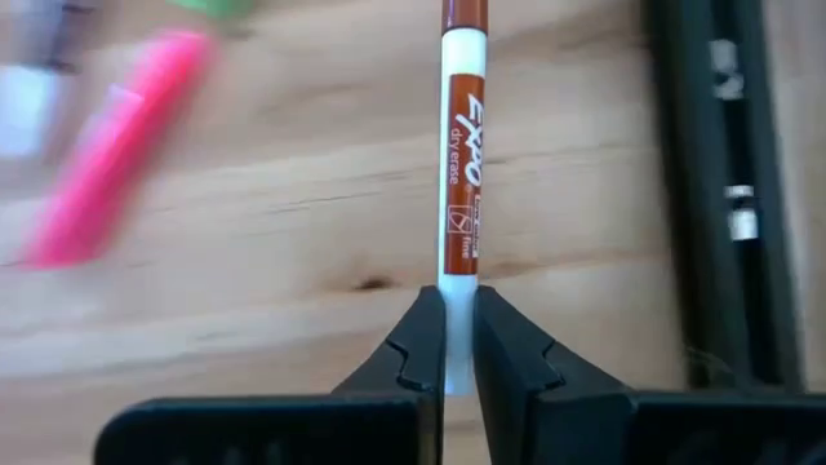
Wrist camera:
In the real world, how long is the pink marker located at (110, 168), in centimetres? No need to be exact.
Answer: 9 cm
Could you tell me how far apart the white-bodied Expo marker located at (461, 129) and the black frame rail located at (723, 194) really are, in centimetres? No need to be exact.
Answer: 8 cm
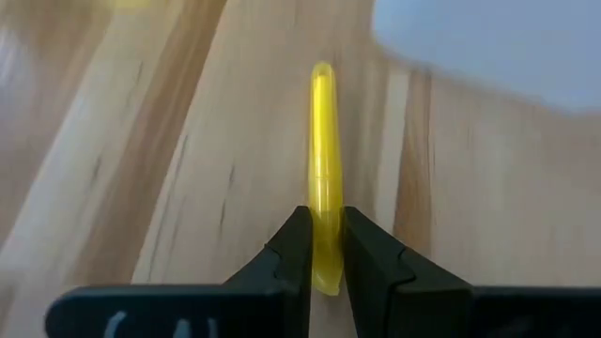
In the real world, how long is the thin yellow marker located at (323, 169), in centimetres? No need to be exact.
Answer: 7 cm
